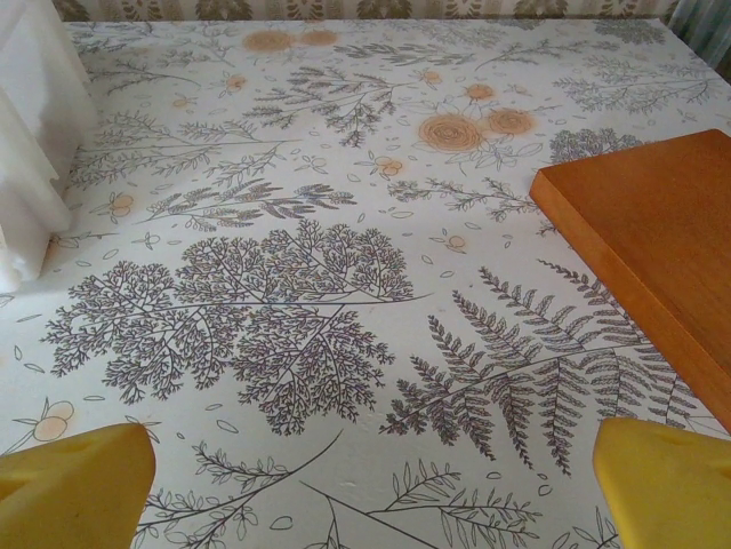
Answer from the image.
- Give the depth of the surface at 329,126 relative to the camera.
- 28.0 centimeters
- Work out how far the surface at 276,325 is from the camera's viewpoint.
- 18.8 centimeters
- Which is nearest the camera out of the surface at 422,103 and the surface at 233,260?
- the surface at 233,260
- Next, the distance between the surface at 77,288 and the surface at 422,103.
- 23.0 centimeters
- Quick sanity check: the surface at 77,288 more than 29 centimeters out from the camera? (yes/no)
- no
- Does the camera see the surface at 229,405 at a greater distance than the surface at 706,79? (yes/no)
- no
